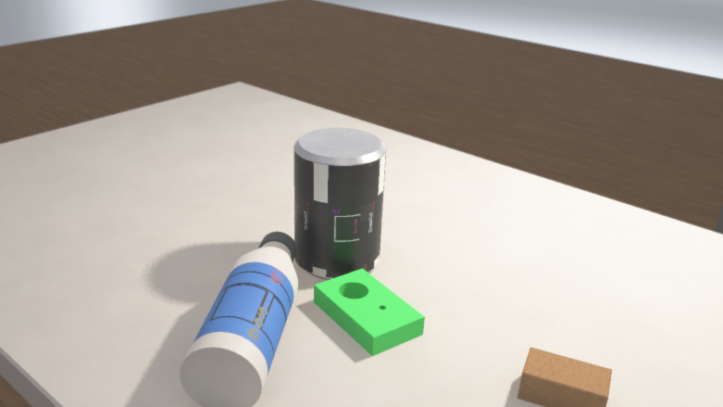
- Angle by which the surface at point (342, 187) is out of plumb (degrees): 0 degrees
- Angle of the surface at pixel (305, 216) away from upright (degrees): 0 degrees
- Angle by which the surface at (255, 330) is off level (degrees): 37 degrees
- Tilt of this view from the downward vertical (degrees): 64 degrees
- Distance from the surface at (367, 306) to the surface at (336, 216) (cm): 7.6 cm
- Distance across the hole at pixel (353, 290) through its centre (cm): 2.3 cm
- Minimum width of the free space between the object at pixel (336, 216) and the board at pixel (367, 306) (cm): 0.7 cm
